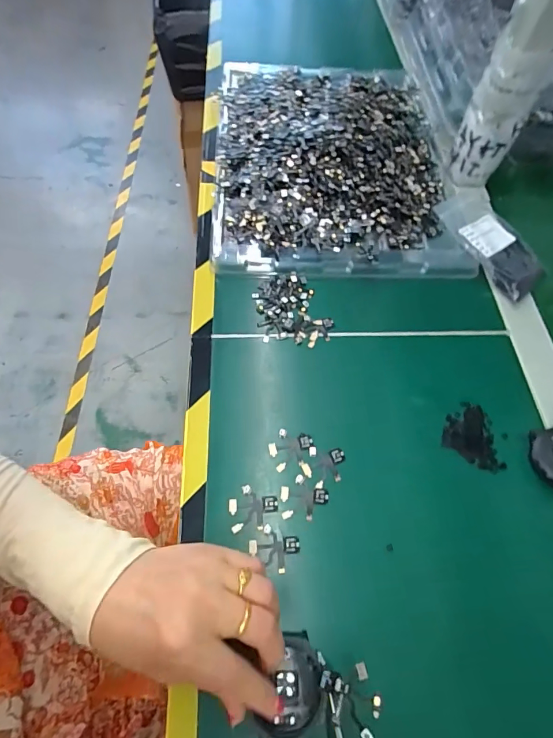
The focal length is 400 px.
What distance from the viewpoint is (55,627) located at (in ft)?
1.052

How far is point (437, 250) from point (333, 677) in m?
0.382

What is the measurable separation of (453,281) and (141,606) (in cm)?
38.9

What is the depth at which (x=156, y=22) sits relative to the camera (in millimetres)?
1023

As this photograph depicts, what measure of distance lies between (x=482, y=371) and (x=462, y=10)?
2.071 feet

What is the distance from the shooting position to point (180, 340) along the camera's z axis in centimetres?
125.3

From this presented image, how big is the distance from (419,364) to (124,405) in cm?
94.8

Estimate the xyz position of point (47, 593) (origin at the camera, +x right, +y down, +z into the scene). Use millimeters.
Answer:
(-135, 133, 234)

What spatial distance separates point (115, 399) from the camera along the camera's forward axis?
1122mm

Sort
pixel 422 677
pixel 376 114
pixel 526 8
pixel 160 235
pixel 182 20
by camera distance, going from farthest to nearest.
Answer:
pixel 160 235 > pixel 182 20 > pixel 376 114 > pixel 526 8 > pixel 422 677

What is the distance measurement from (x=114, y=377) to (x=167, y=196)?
0.868m

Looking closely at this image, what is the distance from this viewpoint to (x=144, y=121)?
1.947 m

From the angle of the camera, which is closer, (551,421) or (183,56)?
(551,421)

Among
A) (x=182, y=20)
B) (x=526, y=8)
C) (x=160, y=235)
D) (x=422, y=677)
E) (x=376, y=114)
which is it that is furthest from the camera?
(x=160, y=235)

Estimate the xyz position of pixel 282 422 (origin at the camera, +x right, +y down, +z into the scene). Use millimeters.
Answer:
(5, 43, 322)

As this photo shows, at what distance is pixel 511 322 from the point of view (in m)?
0.385

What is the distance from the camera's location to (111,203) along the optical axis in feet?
4.946

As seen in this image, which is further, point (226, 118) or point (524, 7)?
point (226, 118)

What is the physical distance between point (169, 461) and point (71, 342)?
91.8 centimetres

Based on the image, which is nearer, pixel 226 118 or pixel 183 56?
pixel 226 118

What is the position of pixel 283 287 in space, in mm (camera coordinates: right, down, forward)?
(7, -79, 387)

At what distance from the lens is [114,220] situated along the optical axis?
4.980ft

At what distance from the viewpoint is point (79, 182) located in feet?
5.064
